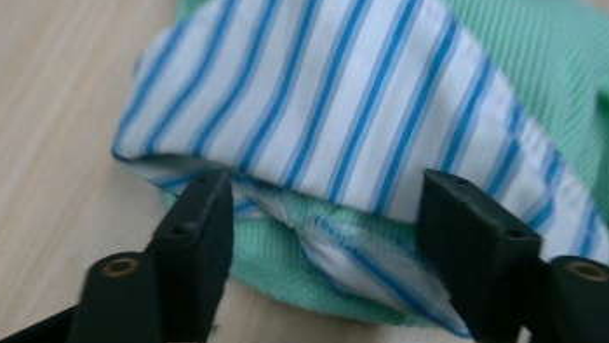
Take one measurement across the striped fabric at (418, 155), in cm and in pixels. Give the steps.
Real size ≈ 12.9 cm
Opposite edges: (181, 21), (604, 260)
Size in the image = √((604 − 181)² + (260 − 21)²) = 486 px
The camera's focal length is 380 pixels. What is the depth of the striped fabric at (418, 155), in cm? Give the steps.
Depth = focal length × real size / size in the image = 380 × 12.9 / 486 = 10.1 cm
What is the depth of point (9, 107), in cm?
14.6
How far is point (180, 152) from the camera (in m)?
0.111
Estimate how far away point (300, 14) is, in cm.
11.2
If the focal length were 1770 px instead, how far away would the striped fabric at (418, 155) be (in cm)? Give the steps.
Depth = focal length × real size / size in the image = 1770 × 12.9 / 486 = 47.0 cm
